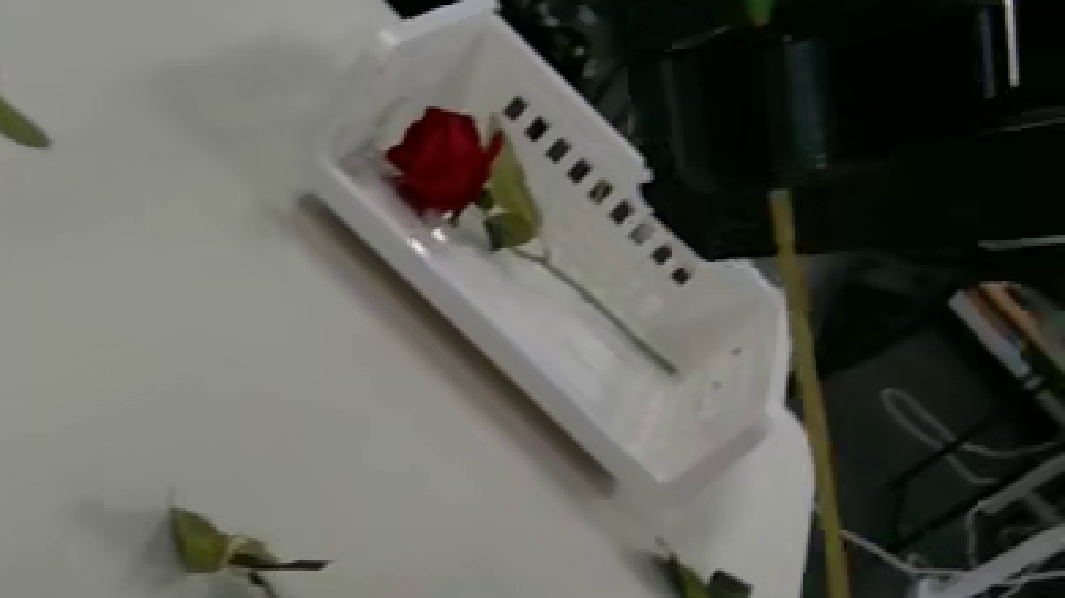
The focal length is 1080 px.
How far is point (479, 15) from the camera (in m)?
0.838
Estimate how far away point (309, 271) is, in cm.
68.8
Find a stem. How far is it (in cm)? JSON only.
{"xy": [533, 258], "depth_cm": 88.7}
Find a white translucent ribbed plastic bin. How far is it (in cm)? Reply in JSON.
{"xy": [725, 342], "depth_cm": 89.4}
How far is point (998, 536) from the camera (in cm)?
349.5
